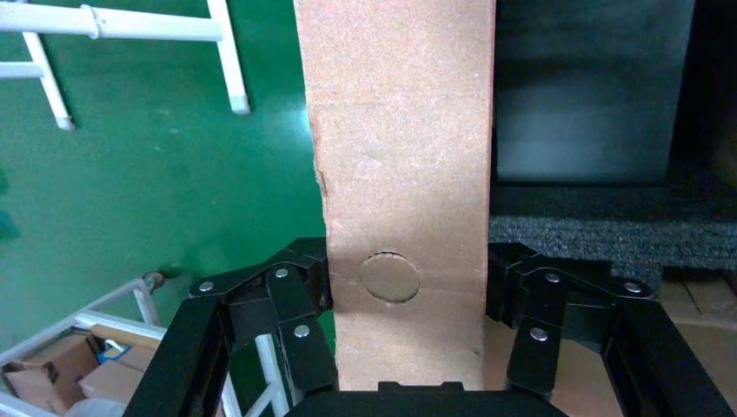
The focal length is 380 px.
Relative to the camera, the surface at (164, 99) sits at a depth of 139 centimeters.
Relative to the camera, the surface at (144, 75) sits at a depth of 137 centimeters.
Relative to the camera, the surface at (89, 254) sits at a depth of 203 centimeters.
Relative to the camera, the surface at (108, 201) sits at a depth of 177 centimeters.
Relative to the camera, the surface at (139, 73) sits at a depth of 138 centimeters.
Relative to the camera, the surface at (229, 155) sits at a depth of 139 centimeters.
